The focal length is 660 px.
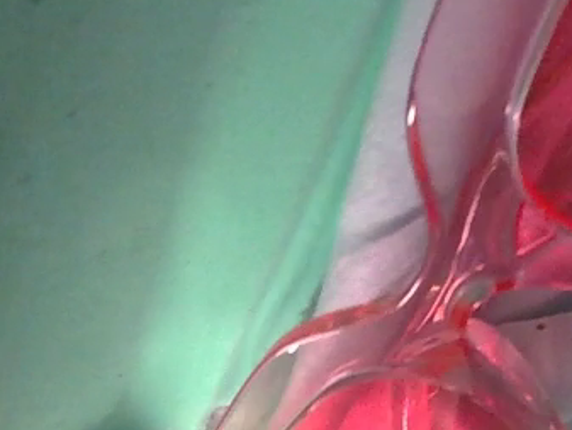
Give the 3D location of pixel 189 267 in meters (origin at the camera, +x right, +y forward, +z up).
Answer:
(-0.014, 0.103, -0.008)

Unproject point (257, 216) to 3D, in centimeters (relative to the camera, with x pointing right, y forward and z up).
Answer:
(-0.4, 10.5, 0.0)

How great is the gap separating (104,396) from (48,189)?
0.042m

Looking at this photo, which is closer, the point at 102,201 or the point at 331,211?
the point at 102,201

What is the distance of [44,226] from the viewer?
81mm

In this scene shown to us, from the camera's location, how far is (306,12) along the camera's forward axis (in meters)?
0.088

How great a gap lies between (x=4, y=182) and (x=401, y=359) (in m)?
0.061

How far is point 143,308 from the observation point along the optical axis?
0.333 ft

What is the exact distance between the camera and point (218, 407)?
126 mm

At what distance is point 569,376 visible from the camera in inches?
3.47

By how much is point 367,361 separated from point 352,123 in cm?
3.8

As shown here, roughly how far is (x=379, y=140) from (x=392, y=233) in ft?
0.046

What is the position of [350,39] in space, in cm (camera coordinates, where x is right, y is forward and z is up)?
(0.9, 9.3, 2.4)

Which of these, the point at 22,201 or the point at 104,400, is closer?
the point at 22,201

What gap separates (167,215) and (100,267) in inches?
0.44

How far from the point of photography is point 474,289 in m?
0.094

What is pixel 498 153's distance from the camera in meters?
0.087

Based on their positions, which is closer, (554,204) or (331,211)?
(554,204)

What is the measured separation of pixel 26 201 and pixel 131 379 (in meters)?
0.043

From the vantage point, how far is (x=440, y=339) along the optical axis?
9.8 cm

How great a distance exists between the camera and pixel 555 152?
8.2 centimetres
